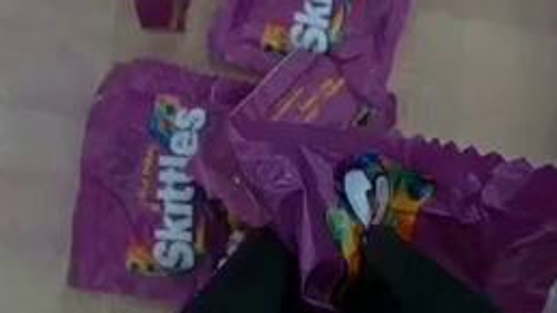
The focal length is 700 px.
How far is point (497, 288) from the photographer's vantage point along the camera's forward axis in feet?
0.362

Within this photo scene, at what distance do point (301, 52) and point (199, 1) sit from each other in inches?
1.87

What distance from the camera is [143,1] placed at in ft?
0.774

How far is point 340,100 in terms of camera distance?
25.5 cm

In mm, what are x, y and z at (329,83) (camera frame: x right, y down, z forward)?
(18, -27, 258)

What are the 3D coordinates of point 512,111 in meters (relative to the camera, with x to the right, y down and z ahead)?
(0.091, -0.018, 0.281)

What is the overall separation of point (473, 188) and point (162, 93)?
0.164 metres

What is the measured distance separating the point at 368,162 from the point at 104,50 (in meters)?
0.187

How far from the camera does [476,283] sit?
0.362ft

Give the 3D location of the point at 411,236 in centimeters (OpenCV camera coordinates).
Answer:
(2.0, 1.2, 10.9)

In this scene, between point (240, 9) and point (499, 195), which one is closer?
point (499, 195)

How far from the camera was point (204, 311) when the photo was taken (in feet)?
0.247

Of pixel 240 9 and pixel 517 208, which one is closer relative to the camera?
pixel 517 208

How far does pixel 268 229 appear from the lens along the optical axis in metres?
0.101

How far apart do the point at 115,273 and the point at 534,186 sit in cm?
17.5

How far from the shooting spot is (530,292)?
11.1cm

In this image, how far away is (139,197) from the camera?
0.249 meters

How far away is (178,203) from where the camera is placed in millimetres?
248

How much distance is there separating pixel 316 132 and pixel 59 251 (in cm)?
17.6

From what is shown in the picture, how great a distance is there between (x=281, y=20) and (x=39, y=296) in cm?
13.7
